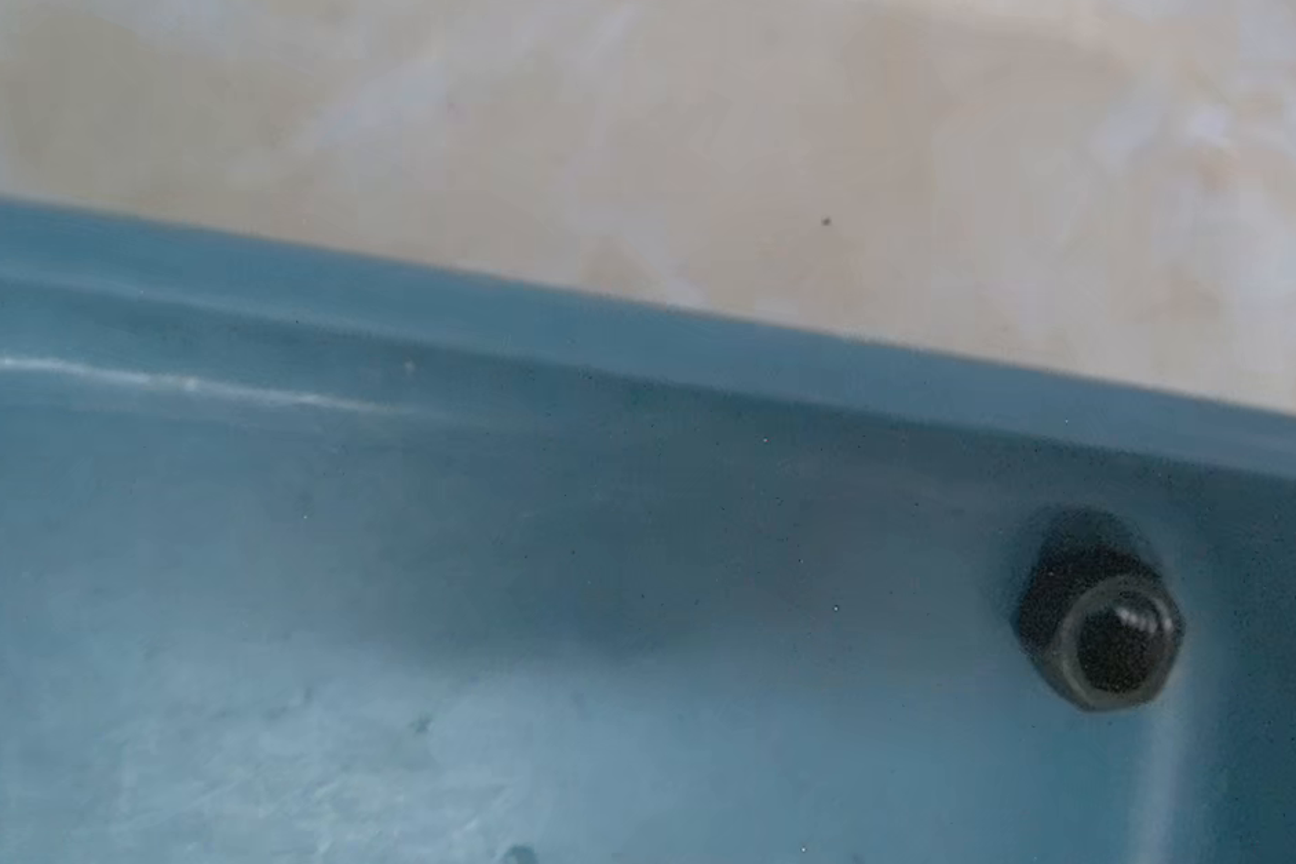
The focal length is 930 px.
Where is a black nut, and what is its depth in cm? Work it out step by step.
Location: (1094, 618)
Endpoints: (1069, 699), (1130, 556)
Apparent size = sqrt((1130 - 1069)**2 + (699 - 556)**2) = 155 px
Physical size ~ 2.3 cm
Distance from the camera = focal length * physical size / apparent size = 930 * 2.3 / 155 = 13.8 cm
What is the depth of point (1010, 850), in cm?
16.0
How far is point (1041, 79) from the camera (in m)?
0.14
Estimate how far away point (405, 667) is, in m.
0.14
